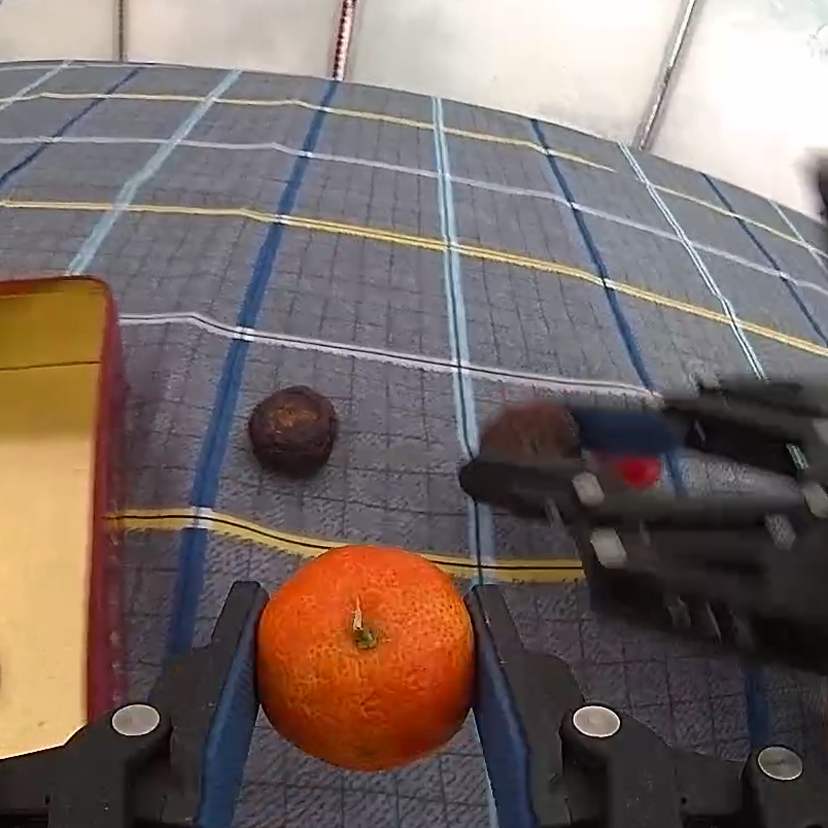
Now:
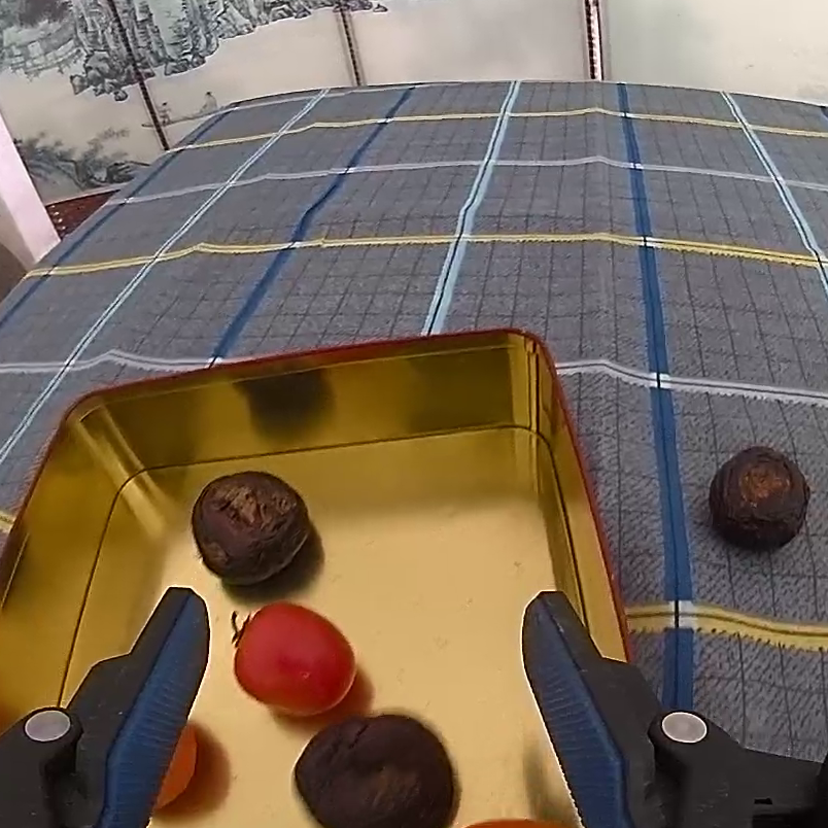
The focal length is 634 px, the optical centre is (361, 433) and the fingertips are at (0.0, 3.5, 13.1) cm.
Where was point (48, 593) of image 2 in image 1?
out of view
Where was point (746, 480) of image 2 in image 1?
[276, 412]
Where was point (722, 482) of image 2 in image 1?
[256, 414]
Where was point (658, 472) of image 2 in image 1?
[214, 405]
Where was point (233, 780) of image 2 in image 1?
out of view
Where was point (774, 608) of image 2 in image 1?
[298, 523]
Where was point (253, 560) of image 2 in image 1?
out of view
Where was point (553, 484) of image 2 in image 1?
[98, 408]
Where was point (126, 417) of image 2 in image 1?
out of view
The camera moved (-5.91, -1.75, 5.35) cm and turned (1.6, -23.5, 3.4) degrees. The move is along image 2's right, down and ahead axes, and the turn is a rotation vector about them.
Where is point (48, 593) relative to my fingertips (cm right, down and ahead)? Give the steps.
In image 1: out of view, so can't triangulate
Estimated depth ~ 19.4 cm
Right of the camera ~ -10.8 cm
Down from the camera ~ 5.5 cm
From the fingertips = (right, down, depth) - fingertips = (-10.8, 5.5, 19.4) - (0.0, 3.5, 13.1) = (-10.8, 2.0, 6.3) cm
Between the fingers? no
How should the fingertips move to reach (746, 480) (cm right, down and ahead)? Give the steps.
In image 1: (276, 412)
Lens distortion: too large to triangulate
Estimated depth ~ 17.8 cm
Right of the camera ~ 12.4 cm
Down from the camera ~ 1.5 cm
From the fingertips = (right, down, depth) - fingertips = (12.4, 1.5, 17.8) - (0.0, 3.5, 13.1) = (12.4, -2.0, 4.7) cm
Between the fingers? no
